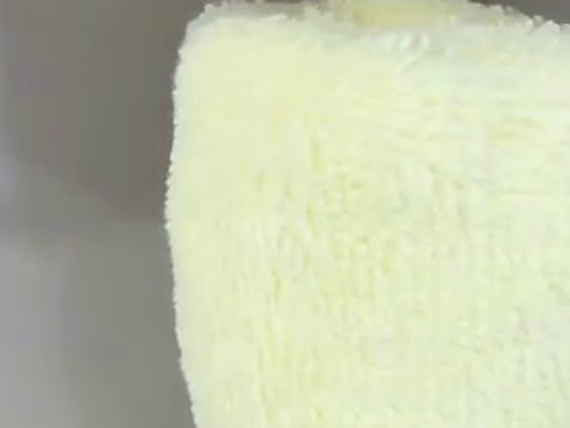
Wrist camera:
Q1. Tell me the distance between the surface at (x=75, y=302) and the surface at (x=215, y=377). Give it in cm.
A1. 6.9 centimetres

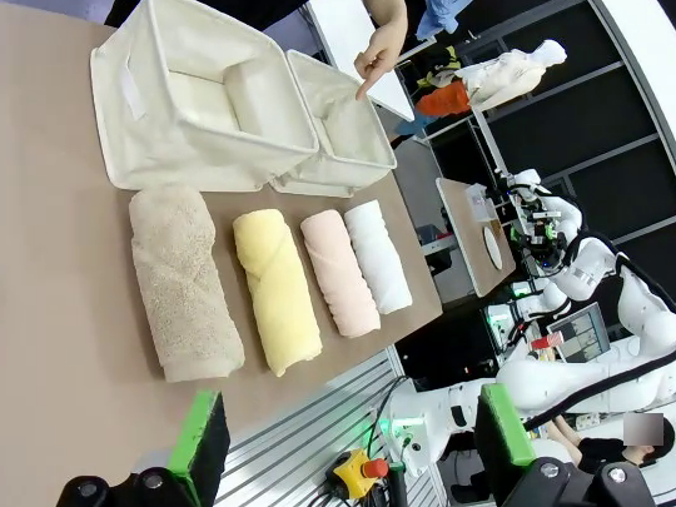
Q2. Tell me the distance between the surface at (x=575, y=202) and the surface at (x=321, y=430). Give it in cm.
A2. 401.0 centimetres

